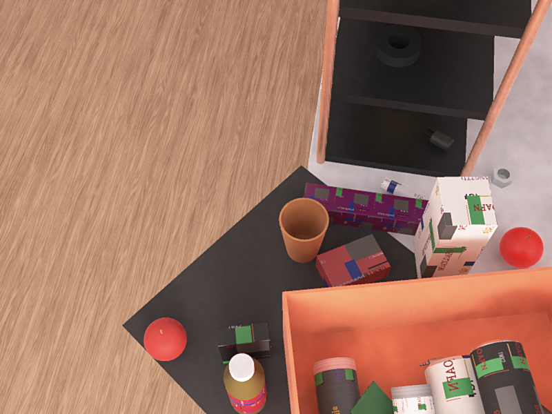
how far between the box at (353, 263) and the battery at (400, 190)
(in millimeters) 167
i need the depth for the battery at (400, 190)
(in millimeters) 1026
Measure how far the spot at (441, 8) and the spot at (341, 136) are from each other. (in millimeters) 345
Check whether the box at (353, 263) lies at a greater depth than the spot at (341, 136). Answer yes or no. No
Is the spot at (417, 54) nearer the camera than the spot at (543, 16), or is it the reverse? spot at (543, 16)
